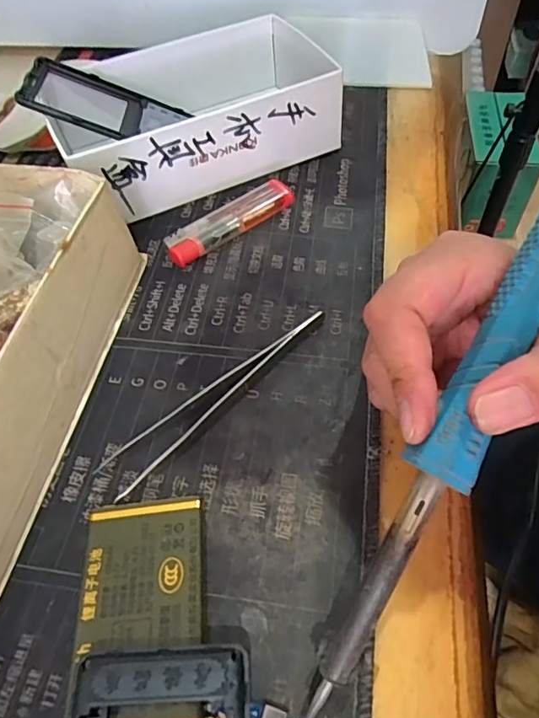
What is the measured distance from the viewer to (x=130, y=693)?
16.2 cm

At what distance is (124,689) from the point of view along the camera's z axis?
0.162 m

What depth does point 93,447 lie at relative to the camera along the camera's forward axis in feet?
0.762

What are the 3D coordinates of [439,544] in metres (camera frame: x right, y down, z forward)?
(0.069, 0.074, 0.207)

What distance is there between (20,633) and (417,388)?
0.556 feet

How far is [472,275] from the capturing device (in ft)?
0.585

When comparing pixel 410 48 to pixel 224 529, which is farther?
pixel 410 48

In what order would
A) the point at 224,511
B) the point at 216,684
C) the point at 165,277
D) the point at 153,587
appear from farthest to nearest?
the point at 165,277 > the point at 224,511 > the point at 153,587 > the point at 216,684

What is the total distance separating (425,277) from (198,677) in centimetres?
14.9

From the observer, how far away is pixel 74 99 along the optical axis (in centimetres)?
33.5

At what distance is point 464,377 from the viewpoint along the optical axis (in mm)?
172

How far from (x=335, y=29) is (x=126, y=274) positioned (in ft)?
0.906

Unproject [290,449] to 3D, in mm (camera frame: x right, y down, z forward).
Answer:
(10, 40, 226)

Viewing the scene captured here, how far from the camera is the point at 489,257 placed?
0.600 feet

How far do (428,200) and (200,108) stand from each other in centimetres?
19.0

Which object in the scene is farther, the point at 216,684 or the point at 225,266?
the point at 225,266

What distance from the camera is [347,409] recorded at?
237 mm

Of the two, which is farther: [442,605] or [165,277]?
[165,277]

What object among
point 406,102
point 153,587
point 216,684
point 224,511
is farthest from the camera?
point 406,102

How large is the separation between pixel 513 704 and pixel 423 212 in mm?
398

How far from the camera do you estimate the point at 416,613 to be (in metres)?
0.191

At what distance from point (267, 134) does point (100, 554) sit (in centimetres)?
24.7

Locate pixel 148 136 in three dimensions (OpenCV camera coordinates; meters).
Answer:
(-0.067, -0.124, 0.275)
